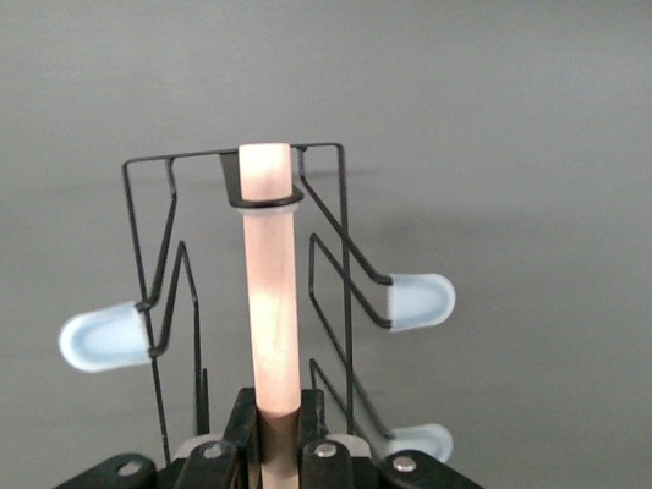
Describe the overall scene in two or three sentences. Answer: A pale wooden rod stands upright between black gripper fingers at the bottom of the view. Around and behind it is a black wire frame with bent arms ending in translucent, pale bluish-white caps. The background is a plain grey surface.
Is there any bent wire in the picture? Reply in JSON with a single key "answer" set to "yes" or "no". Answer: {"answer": "yes"}
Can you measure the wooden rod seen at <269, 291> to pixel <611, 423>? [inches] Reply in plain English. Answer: 24 in or so.
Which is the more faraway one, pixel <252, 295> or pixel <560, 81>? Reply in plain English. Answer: That would be pixel <560, 81>.
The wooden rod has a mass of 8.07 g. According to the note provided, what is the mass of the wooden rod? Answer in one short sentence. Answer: The wooden rod has a mass of 8.07 g.
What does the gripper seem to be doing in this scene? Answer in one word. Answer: Grasping
